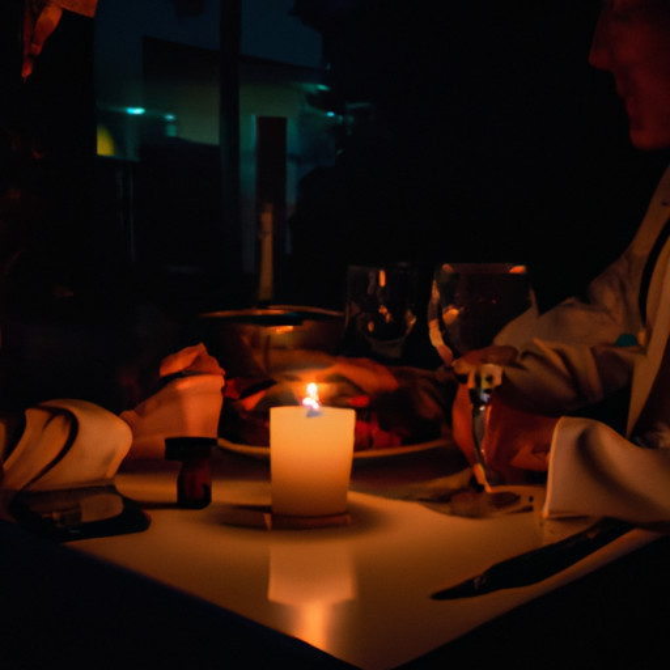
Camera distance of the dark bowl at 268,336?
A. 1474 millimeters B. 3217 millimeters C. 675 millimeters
A

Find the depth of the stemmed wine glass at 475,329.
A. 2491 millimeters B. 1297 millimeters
B

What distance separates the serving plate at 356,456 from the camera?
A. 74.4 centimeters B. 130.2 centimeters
B

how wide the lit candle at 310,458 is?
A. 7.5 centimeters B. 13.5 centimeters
A

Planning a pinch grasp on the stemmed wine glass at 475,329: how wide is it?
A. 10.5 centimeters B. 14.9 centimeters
A

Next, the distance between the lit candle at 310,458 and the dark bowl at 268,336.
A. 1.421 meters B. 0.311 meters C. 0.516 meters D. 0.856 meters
B

